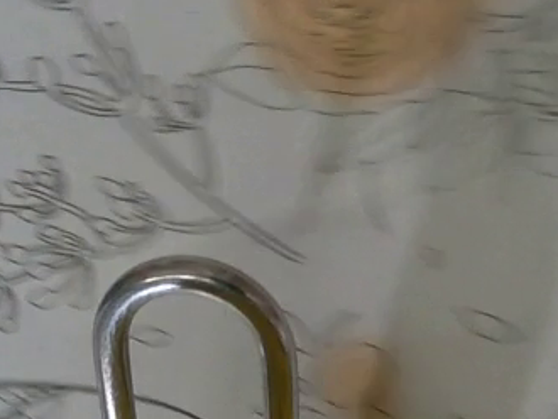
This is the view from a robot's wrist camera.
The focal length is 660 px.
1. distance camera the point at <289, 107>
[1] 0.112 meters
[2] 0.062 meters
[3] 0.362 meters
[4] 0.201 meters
[1]
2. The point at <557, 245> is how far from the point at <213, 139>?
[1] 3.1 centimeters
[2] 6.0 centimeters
[2]
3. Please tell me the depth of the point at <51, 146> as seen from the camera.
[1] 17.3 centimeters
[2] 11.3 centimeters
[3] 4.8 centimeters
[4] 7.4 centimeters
[2]
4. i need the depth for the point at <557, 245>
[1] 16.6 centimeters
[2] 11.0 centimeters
[2]
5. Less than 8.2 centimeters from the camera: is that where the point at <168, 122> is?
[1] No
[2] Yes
[1]
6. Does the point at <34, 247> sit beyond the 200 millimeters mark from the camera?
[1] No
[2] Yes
[1]
